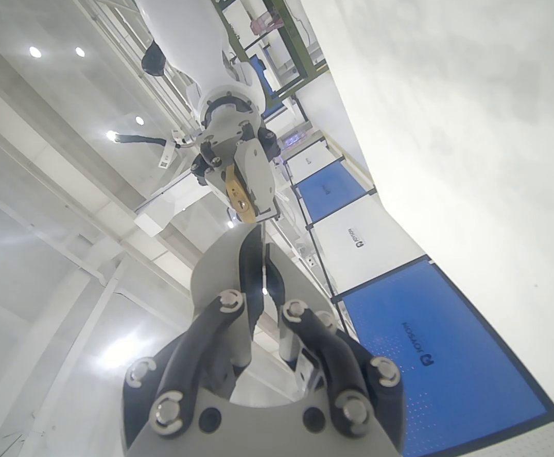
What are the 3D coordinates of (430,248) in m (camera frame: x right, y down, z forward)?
(0.344, 0.044, 0.549)

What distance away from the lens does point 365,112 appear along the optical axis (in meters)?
0.515

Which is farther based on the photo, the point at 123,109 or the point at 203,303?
the point at 123,109

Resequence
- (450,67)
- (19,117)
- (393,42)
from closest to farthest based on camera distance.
(450,67), (393,42), (19,117)

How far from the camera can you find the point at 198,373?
0.217ft

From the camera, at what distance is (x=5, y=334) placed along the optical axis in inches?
86.21

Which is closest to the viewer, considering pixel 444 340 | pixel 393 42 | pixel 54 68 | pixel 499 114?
pixel 499 114

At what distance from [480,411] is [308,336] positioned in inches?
86.07

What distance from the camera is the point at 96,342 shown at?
2777mm

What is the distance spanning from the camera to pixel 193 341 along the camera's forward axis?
0.074 metres

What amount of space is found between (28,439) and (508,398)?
13.522 ft

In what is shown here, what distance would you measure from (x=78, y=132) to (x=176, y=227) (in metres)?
2.180

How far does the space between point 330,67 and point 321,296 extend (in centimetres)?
61.7

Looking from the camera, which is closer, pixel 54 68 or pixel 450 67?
pixel 450 67

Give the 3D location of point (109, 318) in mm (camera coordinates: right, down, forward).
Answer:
(-2206, 1175, 3047)

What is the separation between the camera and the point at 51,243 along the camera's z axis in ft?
9.322

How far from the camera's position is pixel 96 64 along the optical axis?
3.853 meters

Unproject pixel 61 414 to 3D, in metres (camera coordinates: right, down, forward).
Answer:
(-2.294, 1.962, 2.240)

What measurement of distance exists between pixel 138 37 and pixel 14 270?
13.122ft

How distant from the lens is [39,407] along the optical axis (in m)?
2.131

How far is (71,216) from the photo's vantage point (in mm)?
3275

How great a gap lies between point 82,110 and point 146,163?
1223 millimetres

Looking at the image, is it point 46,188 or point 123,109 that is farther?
point 123,109
